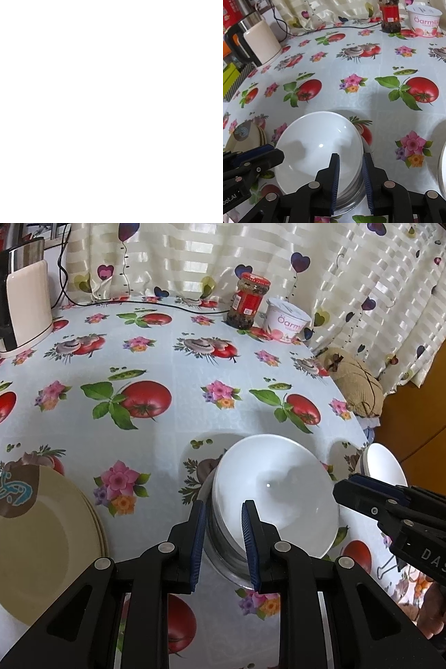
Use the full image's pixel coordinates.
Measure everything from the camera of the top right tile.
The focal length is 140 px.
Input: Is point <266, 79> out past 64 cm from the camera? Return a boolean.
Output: false
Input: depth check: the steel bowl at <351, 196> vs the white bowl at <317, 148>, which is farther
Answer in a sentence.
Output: The white bowl is deeper.
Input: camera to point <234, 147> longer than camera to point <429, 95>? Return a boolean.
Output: true
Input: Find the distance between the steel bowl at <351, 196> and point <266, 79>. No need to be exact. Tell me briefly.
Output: Somewhere around 46 cm.
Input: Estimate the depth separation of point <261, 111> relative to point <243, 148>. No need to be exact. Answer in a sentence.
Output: It's 8 cm farther away.
